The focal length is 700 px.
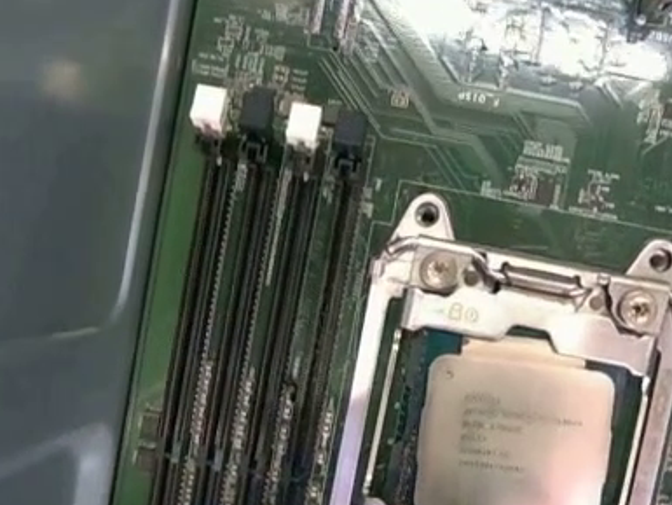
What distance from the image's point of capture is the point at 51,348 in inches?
5.42

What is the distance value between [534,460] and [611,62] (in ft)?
0.308

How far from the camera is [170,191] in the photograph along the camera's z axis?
16.9 centimetres

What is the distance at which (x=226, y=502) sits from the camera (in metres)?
0.166

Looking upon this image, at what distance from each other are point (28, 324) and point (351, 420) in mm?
72

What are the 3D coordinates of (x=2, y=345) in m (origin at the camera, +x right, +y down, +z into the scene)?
(-0.056, 0.016, 0.122)

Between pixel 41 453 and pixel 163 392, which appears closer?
pixel 41 453

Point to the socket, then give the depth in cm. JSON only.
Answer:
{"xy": [421, 217], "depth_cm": 16.4}

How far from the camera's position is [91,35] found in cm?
13.5

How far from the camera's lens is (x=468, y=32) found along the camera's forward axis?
16.4 cm

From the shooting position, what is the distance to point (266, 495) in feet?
0.540

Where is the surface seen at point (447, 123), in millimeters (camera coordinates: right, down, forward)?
(26, -30, 163)

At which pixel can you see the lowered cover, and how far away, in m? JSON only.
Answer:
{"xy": [351, 425], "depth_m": 0.162}

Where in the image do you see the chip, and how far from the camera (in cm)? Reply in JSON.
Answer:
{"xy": [515, 439], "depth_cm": 15.1}

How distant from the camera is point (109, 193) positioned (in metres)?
0.151

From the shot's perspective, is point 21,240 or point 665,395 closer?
point 21,240

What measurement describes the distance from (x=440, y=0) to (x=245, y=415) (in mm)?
107

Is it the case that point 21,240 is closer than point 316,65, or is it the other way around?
point 21,240

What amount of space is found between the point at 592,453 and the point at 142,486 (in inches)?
4.22

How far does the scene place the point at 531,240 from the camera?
160mm
